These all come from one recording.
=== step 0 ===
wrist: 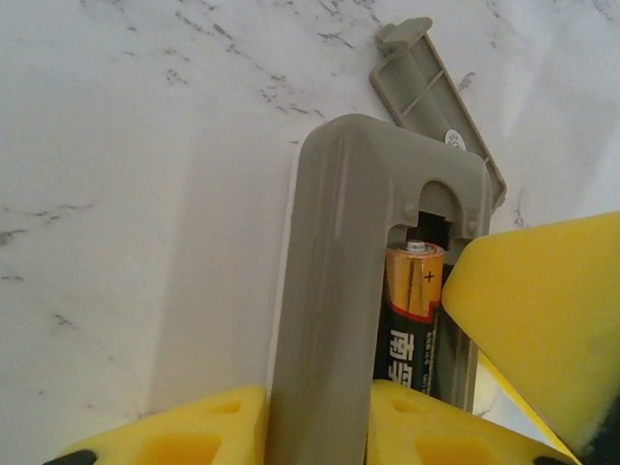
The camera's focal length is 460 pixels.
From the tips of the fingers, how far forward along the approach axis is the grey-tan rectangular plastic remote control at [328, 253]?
Approximately 7 millimeters.

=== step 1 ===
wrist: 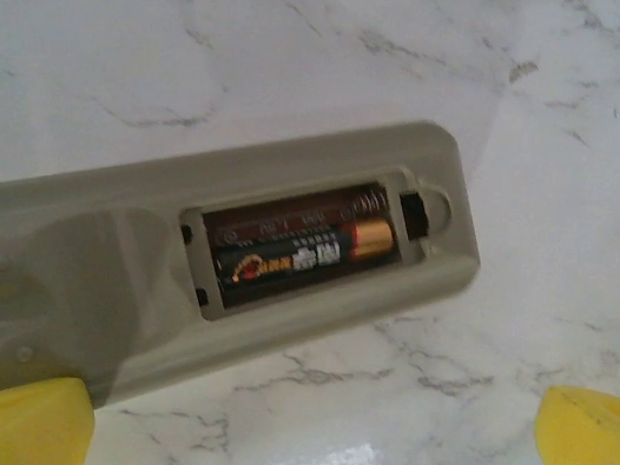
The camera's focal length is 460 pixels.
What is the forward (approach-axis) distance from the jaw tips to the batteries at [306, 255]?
Approximately 24 millimeters.

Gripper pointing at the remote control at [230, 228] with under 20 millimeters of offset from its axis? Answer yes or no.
No.

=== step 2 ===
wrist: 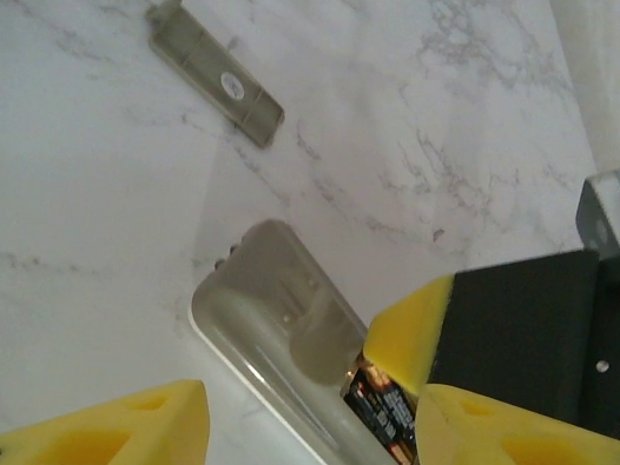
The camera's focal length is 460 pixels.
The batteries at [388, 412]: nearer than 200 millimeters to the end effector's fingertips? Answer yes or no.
Yes.

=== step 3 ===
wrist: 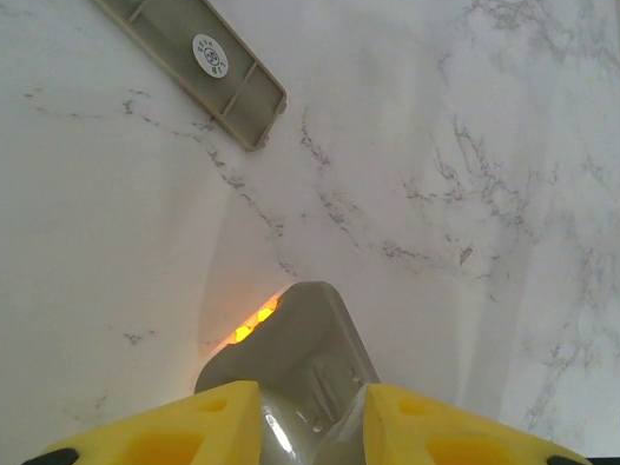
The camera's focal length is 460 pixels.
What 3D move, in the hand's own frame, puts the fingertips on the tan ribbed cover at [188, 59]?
Left 32 millimeters / up 61 millimeters / forward 54 millimeters.

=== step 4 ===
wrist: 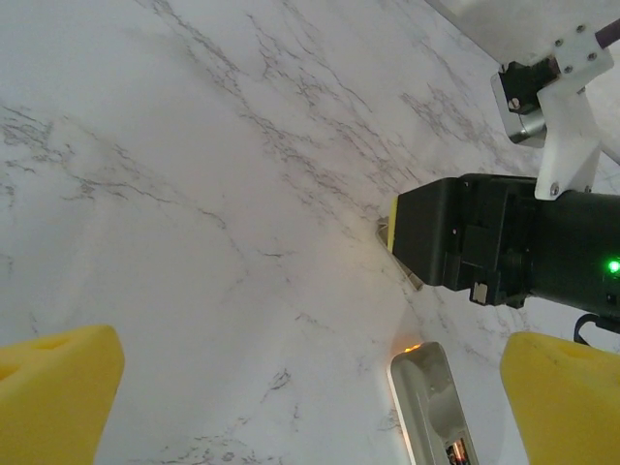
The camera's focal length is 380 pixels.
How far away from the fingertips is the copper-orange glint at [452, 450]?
Approximately 195 millimeters.

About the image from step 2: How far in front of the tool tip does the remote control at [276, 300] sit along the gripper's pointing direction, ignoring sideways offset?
Approximately 50 millimeters.

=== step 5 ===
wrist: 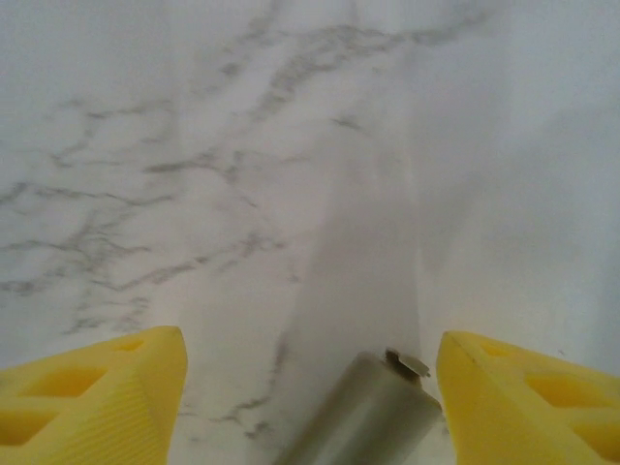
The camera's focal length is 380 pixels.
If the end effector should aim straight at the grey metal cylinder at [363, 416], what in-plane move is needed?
Right 12 millimeters / down 9 millimeters.

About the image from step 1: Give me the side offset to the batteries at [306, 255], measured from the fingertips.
Left 2 millimeters.

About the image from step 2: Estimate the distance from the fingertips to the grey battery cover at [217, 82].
Approximately 129 millimeters.

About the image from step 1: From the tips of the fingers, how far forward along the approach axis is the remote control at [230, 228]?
Approximately 21 millimeters.

